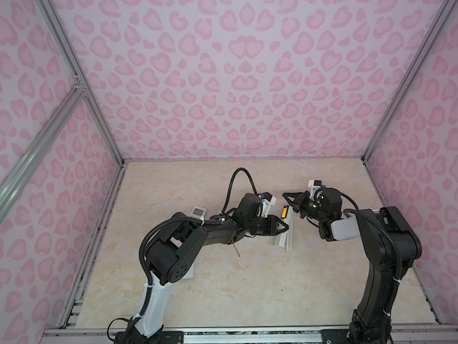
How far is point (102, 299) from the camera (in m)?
0.832
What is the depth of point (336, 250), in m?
0.947
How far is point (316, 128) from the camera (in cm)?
114.0
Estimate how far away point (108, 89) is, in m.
0.978
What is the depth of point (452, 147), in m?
0.808
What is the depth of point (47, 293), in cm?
79.4
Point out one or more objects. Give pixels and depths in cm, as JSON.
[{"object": "aluminium base rail", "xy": [442, 343], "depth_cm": 76.4}]
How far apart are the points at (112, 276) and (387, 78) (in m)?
1.220
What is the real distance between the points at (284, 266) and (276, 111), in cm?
61.0
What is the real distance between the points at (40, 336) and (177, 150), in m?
0.822
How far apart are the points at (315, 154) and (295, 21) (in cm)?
61.2
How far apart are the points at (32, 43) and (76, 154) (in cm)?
35.9
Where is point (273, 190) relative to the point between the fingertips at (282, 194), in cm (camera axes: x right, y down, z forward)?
-1.6, -1.0, 12.4
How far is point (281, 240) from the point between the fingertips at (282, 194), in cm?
18.4
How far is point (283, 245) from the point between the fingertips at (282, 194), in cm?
20.2
